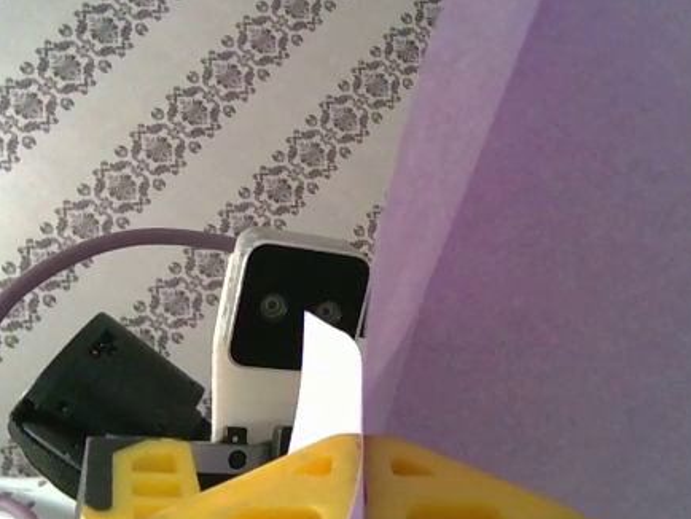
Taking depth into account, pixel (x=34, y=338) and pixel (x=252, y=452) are 52 centimetres apart.
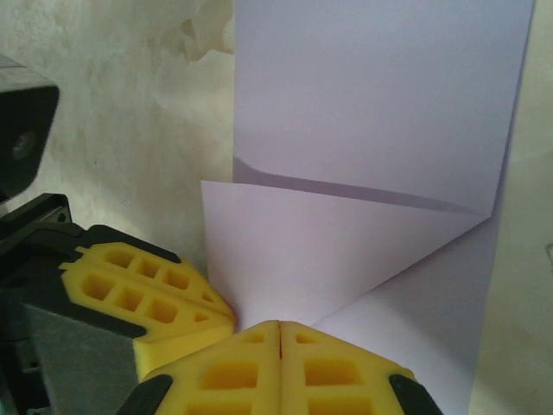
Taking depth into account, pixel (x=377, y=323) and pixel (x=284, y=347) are 5 centimetres apart.
